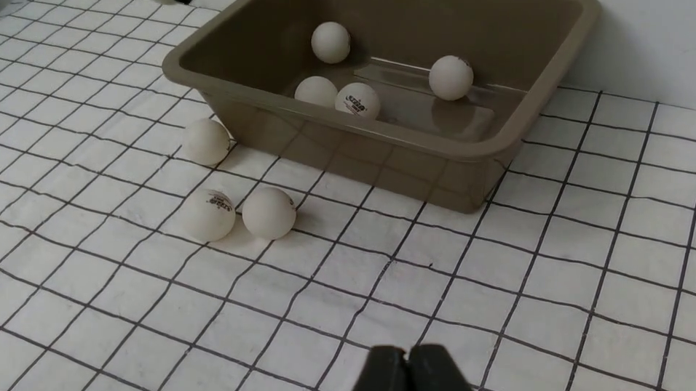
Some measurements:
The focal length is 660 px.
(1) Tell me whether point 2,242 is closer to the camera than point 604,376. Return a boolean.
Solution: false
(2) Tell me the distance between point 2,242 and point 460,301.
Solution: 39.0 cm
(3) Estimate how far from the lens point 288,235 is.
Solution: 53.0 cm
(4) Is point 34,173 less than 200 cm away from where the picture was taken? Return a boolean.
Solution: true
(5) Could you estimate how far point 460,301 is from the camera?
Solution: 45.5 cm
(6) Compared with point 142,70, is point 161,162 farther from the camera? Return a boolean.
Solution: false
